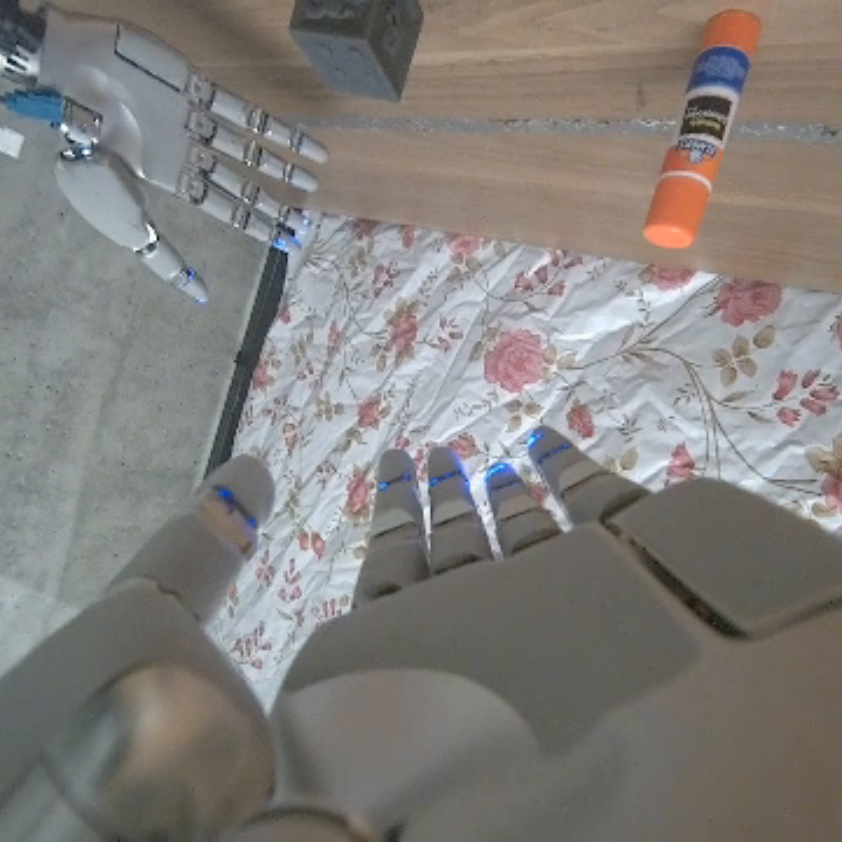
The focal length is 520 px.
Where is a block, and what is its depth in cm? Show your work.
Position in the image: (354, 38)
Opposite edges: (302, 51), (415, 51)
Size in the image = 415 − 302 = 113 px
Physical size ≈ 7.0 cm
Depth = focal length × physical size / size in the image = 520 × 7.0 / 113 = 32.2 cm
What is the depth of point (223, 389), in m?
1.037
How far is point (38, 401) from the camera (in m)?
0.791
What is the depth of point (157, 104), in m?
0.363
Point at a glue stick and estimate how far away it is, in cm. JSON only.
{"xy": [700, 125], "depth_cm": 26.4}
